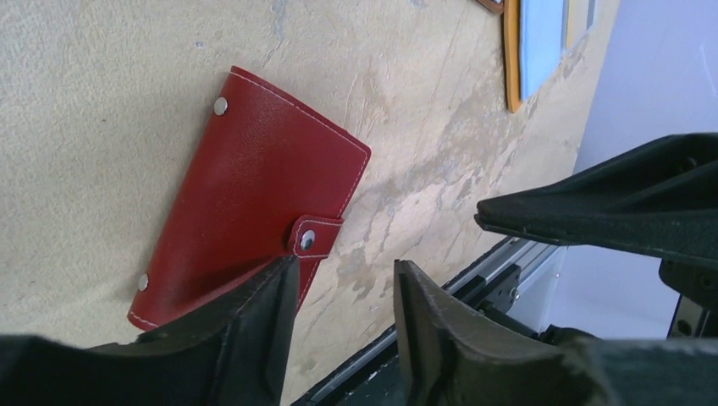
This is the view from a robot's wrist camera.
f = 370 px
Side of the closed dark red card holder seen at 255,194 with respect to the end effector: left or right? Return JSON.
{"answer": "left"}
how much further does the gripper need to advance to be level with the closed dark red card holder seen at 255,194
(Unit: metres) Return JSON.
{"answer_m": 0.017}
